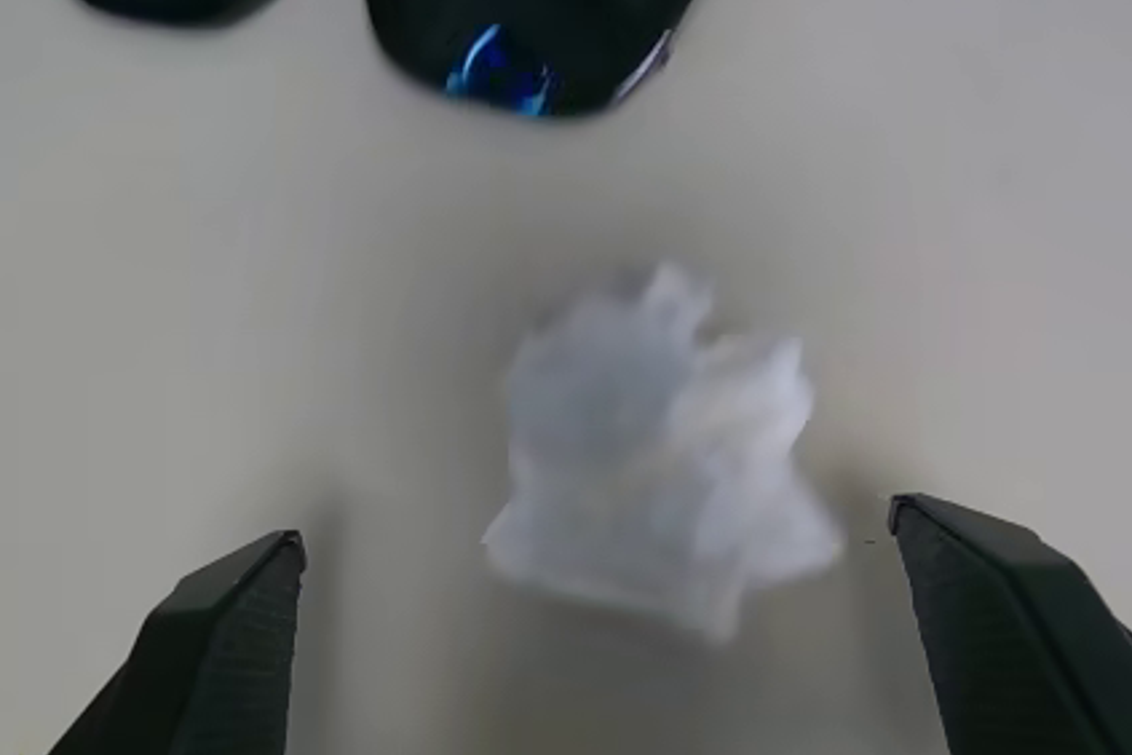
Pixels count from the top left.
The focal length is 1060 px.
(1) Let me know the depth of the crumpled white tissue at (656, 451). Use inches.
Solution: about 6.3 inches
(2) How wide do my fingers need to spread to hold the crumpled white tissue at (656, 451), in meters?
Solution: about 0.048 meters
